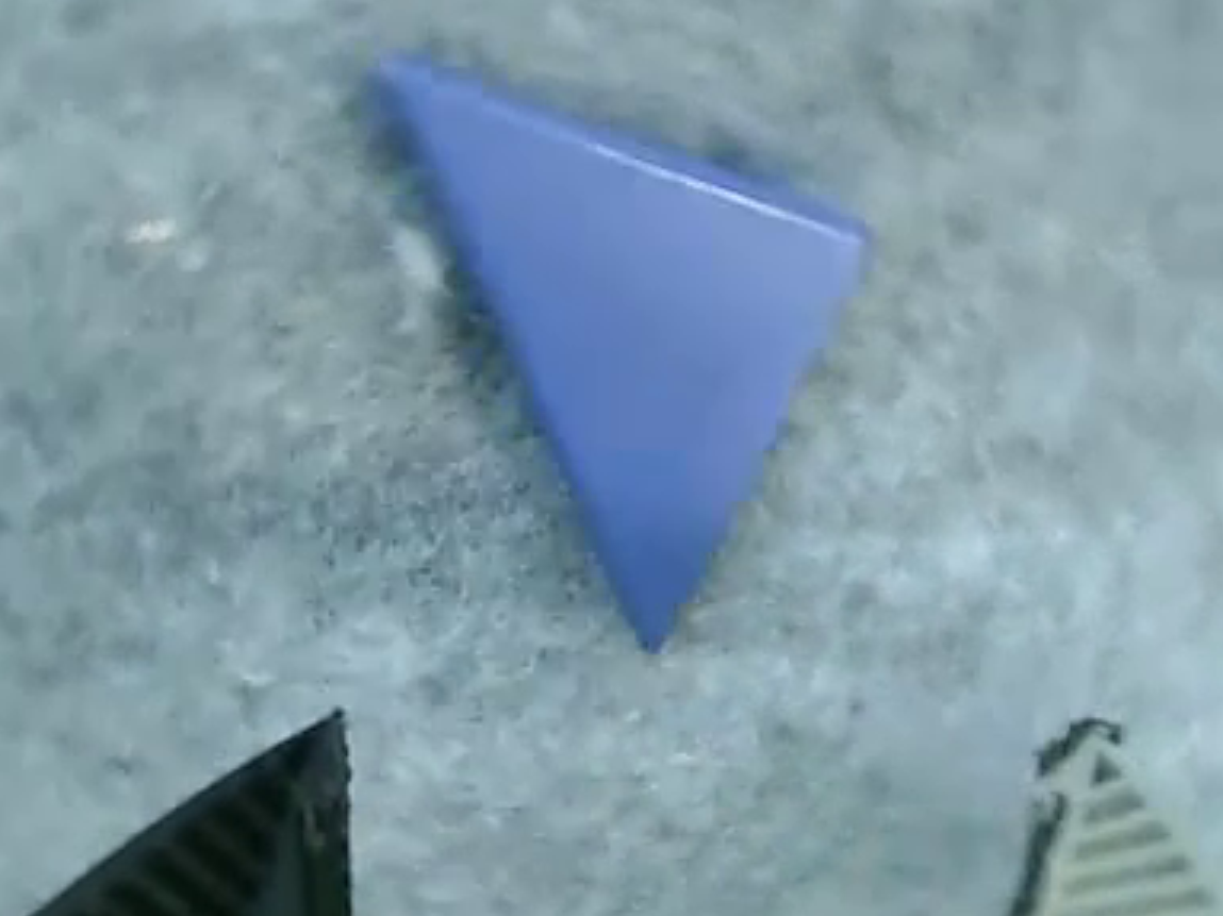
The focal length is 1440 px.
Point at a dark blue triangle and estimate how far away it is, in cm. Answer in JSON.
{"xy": [640, 362], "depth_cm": 13.4}
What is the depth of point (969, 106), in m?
0.130
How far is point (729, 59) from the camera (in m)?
0.130
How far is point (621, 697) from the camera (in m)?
0.154
